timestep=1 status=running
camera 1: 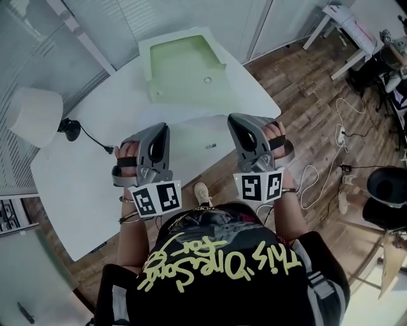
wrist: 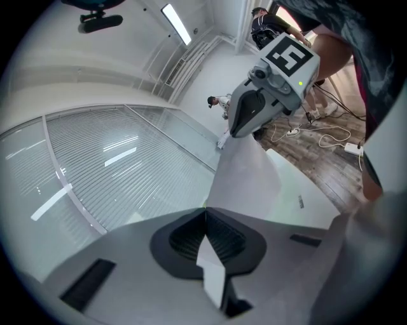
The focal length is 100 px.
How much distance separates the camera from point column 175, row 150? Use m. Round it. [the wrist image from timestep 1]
1.0 metres.
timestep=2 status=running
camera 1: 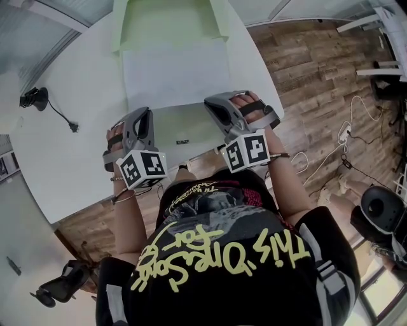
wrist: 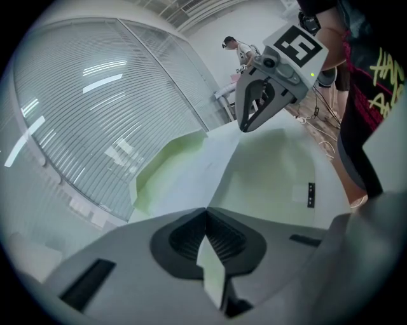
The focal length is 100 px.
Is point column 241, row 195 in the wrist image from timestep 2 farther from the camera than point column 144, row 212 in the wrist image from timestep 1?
No.
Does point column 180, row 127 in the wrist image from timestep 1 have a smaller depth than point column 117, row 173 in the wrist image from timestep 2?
No.
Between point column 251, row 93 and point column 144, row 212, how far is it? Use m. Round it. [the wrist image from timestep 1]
0.6 metres.
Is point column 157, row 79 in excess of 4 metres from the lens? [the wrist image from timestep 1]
No.
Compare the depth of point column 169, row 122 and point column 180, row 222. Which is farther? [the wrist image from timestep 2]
Point column 169, row 122.
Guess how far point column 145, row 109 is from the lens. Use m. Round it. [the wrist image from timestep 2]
0.5 metres.
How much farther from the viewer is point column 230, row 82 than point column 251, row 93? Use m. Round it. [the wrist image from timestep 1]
2.1 metres.
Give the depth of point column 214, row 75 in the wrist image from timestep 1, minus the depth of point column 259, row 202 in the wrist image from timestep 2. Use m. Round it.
2.1 metres.
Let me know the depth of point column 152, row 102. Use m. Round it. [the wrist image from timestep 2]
0.5 metres.
